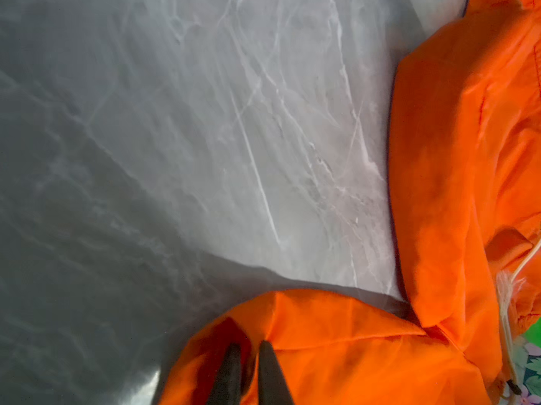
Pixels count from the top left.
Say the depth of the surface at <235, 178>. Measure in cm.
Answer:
10.1
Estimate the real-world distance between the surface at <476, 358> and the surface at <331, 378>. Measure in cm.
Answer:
20.3
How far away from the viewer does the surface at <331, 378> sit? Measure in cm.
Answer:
13.5
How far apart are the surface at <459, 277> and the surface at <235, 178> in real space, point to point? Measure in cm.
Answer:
15.8
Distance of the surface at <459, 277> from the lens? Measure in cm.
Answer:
17.0
